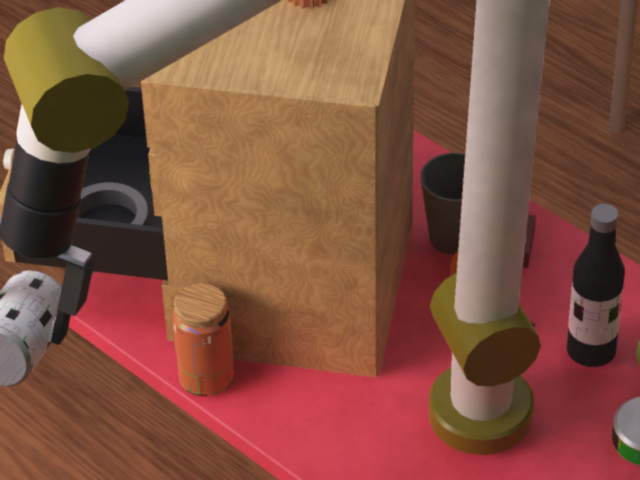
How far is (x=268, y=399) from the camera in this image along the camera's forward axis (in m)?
2.665

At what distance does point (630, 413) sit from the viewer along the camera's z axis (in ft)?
8.507

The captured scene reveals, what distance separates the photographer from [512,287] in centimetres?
244.3

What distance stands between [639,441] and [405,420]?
27.6 cm

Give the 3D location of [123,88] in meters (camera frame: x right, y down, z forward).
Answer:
(-0.182, -0.141, 2.078)

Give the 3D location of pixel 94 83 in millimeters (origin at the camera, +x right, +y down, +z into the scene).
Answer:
(-205, -142, 2039)

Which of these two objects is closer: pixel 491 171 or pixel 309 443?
pixel 491 171

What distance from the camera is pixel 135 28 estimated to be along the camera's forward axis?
204.8 cm

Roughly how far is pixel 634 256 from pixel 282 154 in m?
1.344

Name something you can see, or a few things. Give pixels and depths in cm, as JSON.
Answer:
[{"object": "jar", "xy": [203, 340], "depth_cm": 259.2}, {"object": "can", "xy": [25, 323], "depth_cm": 222.5}]

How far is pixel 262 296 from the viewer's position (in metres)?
2.620

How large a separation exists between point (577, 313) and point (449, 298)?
0.202 metres

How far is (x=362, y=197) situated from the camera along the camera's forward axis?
8.119 ft

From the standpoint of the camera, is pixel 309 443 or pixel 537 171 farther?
pixel 537 171

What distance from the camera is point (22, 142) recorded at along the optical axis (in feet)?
6.921

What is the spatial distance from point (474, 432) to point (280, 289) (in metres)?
0.279

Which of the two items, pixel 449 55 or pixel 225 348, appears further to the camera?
pixel 449 55

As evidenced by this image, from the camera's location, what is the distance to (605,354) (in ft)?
8.788
